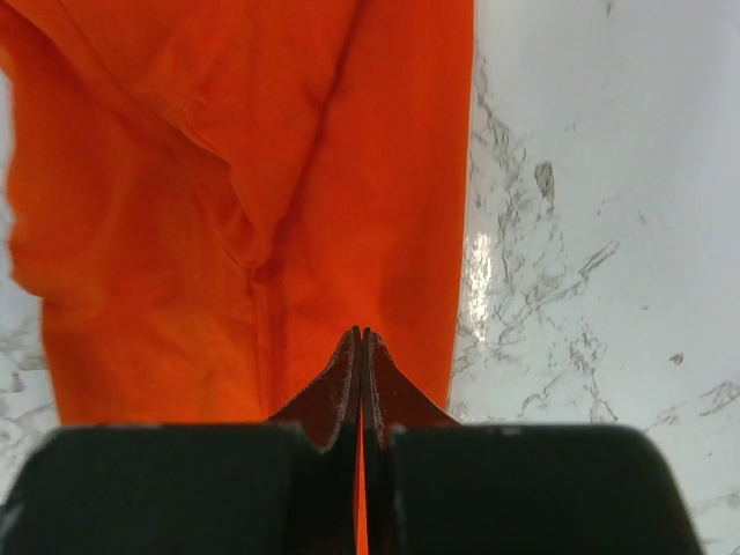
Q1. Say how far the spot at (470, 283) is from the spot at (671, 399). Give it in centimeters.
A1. 10.2 centimeters.

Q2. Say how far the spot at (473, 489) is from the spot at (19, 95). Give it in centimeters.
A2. 21.8 centimeters.

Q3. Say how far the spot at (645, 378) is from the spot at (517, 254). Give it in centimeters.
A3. 7.9 centimeters.

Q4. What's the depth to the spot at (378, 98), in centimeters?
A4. 16.4 centimeters.

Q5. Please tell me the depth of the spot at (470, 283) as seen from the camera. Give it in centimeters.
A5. 18.8 centimeters.

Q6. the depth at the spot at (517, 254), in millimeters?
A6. 183 millimeters.

